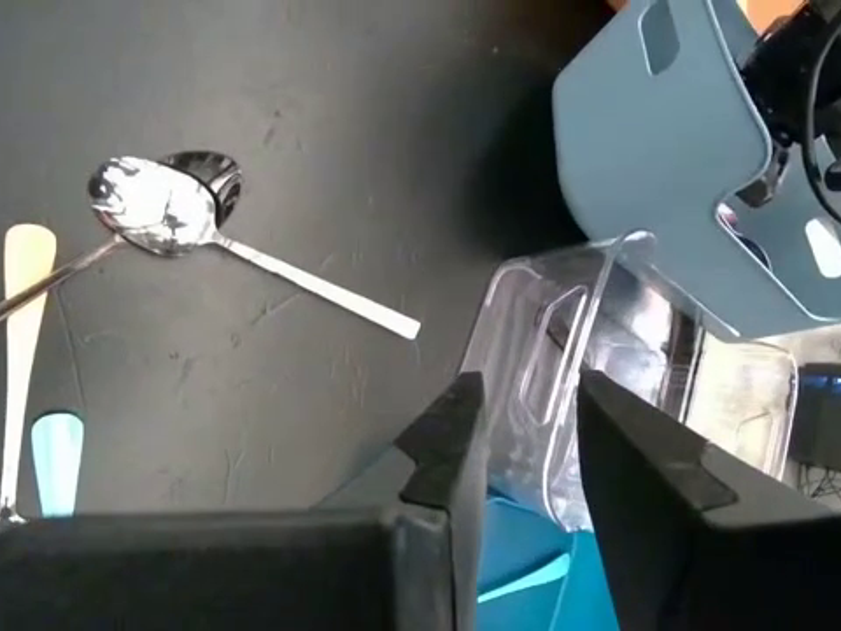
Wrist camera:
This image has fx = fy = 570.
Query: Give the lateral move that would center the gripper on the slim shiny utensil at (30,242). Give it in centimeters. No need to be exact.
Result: Left: 19 centimeters
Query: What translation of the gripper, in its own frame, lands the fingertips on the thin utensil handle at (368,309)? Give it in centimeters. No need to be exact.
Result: Left: 7 centimeters, down: 6 centimeters and forward: 21 centimeters
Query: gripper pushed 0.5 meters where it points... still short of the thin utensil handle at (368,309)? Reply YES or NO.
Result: NO
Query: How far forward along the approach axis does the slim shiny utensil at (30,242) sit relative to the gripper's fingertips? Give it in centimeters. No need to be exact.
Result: 13 centimeters
